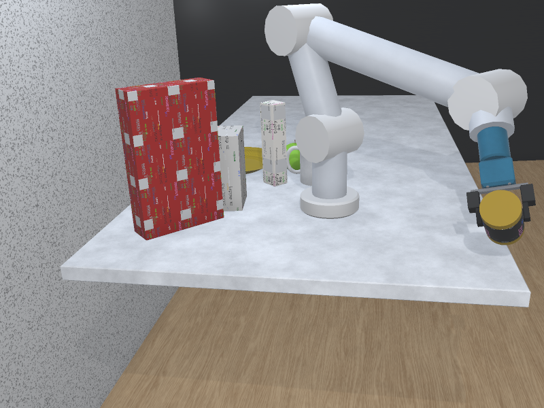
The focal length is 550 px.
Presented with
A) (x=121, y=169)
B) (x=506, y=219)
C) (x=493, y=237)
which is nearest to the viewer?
(x=506, y=219)

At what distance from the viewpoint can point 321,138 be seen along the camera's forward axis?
1.087 metres

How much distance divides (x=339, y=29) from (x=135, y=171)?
1.562 feet

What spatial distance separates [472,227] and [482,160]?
185 mm

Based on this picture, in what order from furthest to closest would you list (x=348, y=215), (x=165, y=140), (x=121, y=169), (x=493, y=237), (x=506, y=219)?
(x=121, y=169), (x=348, y=215), (x=165, y=140), (x=493, y=237), (x=506, y=219)

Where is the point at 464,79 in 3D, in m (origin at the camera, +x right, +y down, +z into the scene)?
(0.337, -0.217, 0.962)

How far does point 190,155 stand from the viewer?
3.546ft

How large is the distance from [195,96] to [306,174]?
15.33 inches

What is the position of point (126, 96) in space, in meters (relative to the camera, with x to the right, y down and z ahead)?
(-0.257, -0.191, 0.977)

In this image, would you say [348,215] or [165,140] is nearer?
[165,140]

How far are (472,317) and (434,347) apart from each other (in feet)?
0.953

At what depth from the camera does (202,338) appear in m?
2.242

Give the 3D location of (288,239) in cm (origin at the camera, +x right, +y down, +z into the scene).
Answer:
(3.2, 6.7, 106.0)

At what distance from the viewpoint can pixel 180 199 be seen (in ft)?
3.594

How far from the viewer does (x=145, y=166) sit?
1032 mm

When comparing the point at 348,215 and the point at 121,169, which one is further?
the point at 121,169

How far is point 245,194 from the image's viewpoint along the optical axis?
1.256 m

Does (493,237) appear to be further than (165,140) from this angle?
No

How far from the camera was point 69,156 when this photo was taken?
164.2 cm

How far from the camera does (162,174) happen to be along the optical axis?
41.61 inches

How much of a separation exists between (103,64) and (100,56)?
1.21 inches

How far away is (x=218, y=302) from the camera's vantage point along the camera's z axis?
98.36 inches

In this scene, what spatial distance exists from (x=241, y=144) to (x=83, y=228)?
0.782 metres
